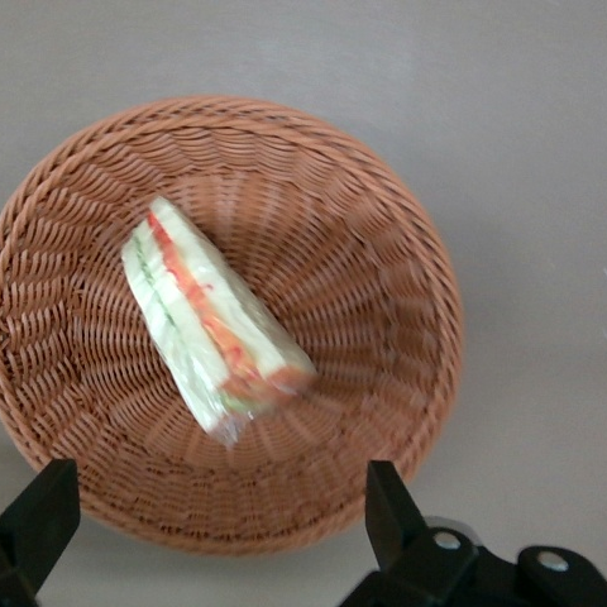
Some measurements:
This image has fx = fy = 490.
**Question:** Distance the end effector must still advance to draw even with the basket seen at <56, 240>? In mm, please.
**Answer:** ~153 millimetres

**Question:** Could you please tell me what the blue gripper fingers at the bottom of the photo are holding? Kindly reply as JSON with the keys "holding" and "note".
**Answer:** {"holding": null, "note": "The gripper fingers are black, not blue, and they aren't holding anything."}

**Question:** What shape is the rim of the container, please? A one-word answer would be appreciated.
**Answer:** Round

**Question:** Needed: the hand-frame displacement taking the fingertips to the sandwich seen at <213, 323>. In mm, please.
**Answer:** Left by 12 millimetres / up by 33 millimetres / forward by 83 millimetres

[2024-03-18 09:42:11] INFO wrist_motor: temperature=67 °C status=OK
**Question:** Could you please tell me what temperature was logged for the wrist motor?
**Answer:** The logged wrist motor temperature was 67 °C.

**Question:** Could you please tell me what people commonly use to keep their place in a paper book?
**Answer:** A bookmark

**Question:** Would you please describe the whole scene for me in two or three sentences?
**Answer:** A woven, reddish-brown basket sits on a plain grey surface, with a wrapped sandwich-like item in white, orange-red and green lying inside it. Two black gripper fingers reach in from the bottom edge of the photo.

